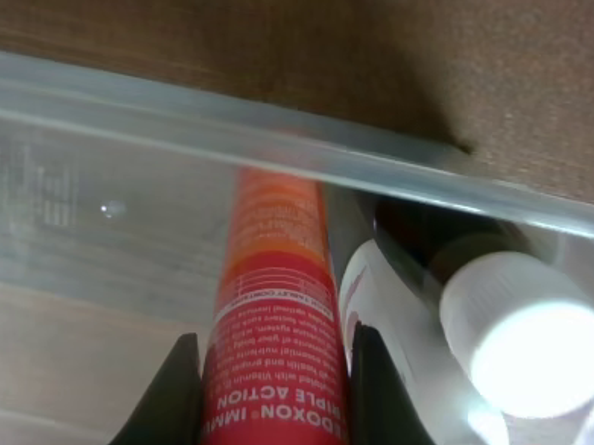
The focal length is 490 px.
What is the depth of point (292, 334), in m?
0.08
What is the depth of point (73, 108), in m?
0.21
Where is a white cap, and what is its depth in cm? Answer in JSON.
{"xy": [530, 336], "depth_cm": 9.6}
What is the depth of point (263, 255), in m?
0.10
